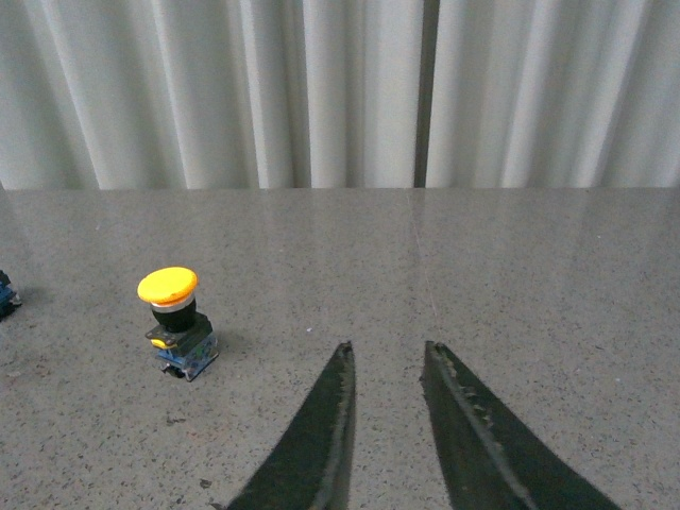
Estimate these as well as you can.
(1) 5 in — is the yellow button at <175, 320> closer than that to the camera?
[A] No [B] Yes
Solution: [A] No
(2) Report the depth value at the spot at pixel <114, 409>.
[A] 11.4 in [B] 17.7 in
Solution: [A] 11.4 in
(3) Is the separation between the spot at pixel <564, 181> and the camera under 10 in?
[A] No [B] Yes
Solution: [A] No
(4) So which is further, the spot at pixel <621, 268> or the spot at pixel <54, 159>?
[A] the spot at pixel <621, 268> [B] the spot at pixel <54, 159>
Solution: [B] the spot at pixel <54, 159>
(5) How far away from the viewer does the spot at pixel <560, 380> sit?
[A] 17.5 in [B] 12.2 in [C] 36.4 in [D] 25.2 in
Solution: [B] 12.2 in
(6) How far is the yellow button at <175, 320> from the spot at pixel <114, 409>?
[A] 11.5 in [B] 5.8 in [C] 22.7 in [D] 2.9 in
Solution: [D] 2.9 in
